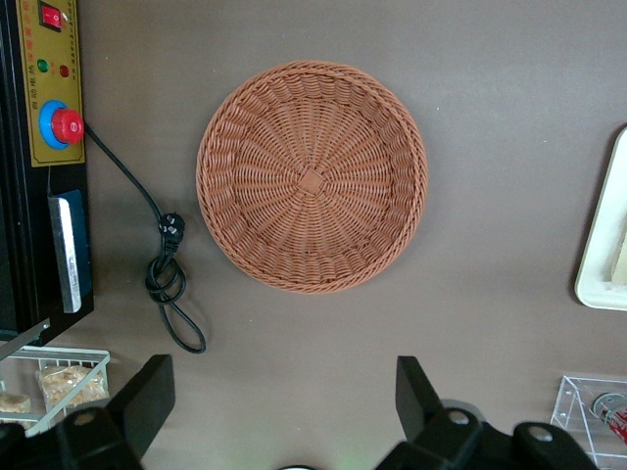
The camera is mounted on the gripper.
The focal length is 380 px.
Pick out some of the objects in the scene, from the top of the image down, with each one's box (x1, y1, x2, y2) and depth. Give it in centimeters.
round wicker basket: [197, 62, 427, 293]; 51.9 cm
white tray: [575, 129, 627, 310]; 54.6 cm
white plastic basket: [0, 347, 110, 437]; 59.9 cm
packaged bread: [38, 365, 109, 408]; 58.9 cm

